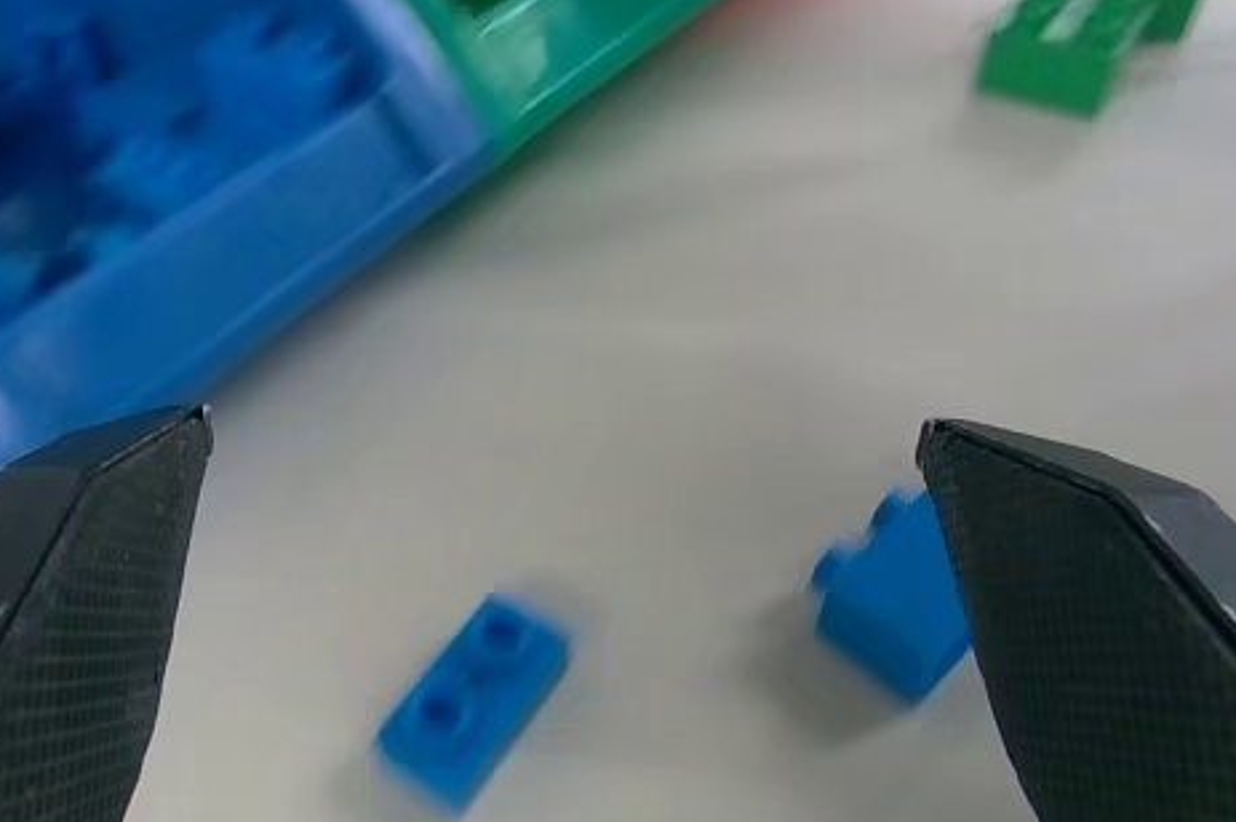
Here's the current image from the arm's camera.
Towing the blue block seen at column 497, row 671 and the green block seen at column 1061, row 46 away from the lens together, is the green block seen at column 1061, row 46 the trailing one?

No

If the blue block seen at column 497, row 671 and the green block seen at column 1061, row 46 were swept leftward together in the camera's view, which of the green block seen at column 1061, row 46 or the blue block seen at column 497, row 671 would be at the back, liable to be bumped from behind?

The green block

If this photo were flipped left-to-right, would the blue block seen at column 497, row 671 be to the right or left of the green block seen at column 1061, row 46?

Right

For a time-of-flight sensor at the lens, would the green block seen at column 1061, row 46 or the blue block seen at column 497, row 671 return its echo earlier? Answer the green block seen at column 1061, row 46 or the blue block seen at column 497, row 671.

The blue block

